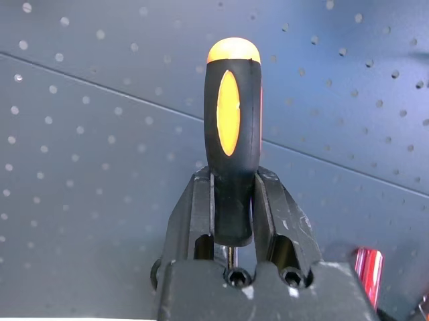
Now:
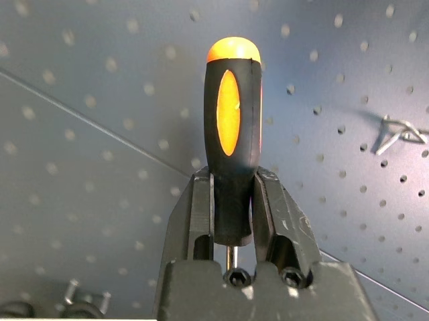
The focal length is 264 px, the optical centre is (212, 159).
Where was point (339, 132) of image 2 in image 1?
[393, 76]
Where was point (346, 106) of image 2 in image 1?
[396, 52]
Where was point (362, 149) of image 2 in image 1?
[418, 87]
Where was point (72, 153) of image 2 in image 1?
[183, 142]
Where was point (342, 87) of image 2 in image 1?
[390, 37]
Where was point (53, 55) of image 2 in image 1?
[160, 73]
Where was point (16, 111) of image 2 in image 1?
[142, 120]
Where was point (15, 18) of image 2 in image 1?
[133, 55]
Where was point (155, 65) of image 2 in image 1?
hidden
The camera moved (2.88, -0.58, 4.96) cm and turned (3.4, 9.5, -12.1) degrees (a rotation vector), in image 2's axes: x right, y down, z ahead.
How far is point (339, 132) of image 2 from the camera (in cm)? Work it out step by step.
In image 1: (393, 76)
Lens distortion: small
Corrected for the turn = (393, 76) rotated by (-3.4, -9.5, 12.1) degrees = (343, 131)
Disparity in x = 343 − 339 = 4 px, too small to triangulate
Depth ≈ 18.5 cm
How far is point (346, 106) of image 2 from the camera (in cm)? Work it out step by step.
In image 1: (396, 52)
Lens distortion: small
Corrected for the turn = (396, 52) rotated by (-3.4, -9.5, 12.1) degrees = (349, 111)
Disparity in y = 111 − 106 = 5 px, too small to triangulate
Depth ≈ 18.0 cm
